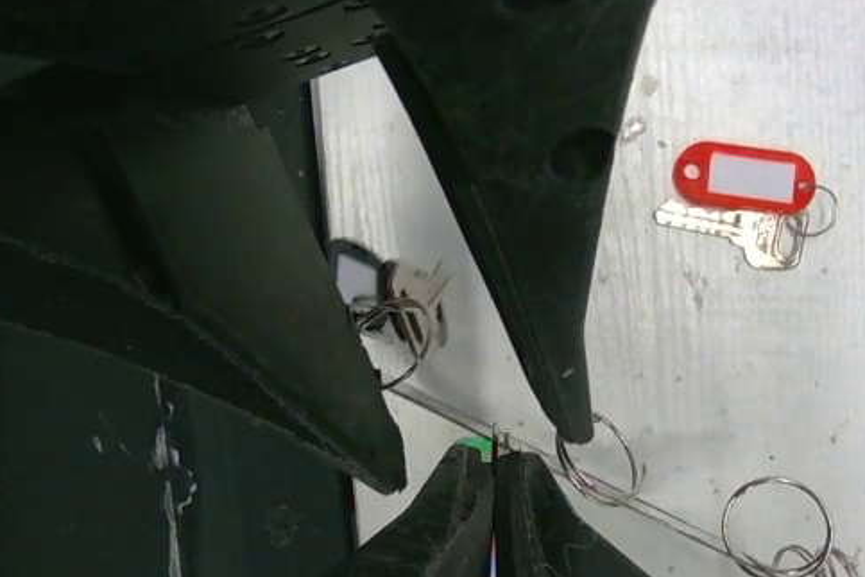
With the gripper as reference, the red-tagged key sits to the right.
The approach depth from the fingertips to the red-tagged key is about 6 in.
